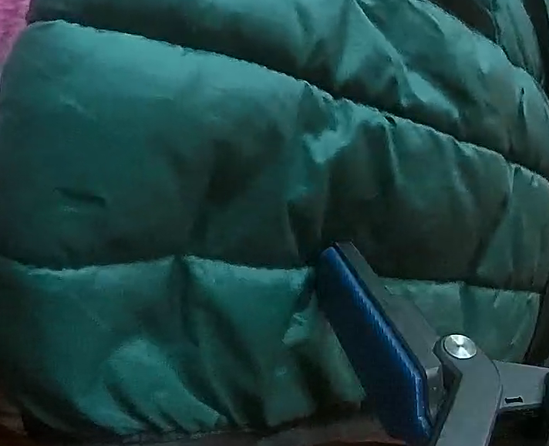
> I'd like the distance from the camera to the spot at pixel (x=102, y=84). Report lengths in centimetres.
approximately 7.7 cm
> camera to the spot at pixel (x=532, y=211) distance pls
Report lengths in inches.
approximately 6.5 in
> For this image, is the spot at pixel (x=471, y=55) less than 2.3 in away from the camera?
nope
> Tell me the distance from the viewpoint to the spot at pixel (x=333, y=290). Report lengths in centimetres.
approximately 11.0 cm
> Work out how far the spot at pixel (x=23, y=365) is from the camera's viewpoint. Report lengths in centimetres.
approximately 7.9 cm
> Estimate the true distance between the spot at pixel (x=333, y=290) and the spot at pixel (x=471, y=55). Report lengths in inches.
approximately 3.3 in
